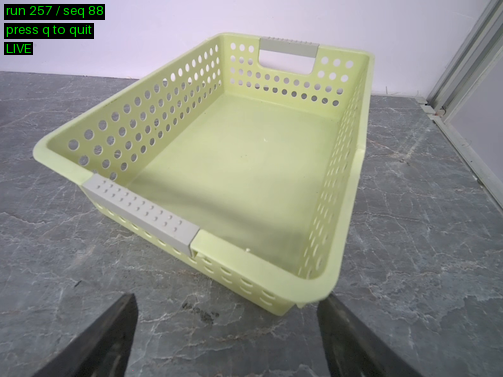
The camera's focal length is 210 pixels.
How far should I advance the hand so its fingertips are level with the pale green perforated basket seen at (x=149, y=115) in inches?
Approximately 7.1 in
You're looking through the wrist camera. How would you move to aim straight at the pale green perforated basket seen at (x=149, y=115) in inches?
Left: 3.2 in / up: 1.7 in
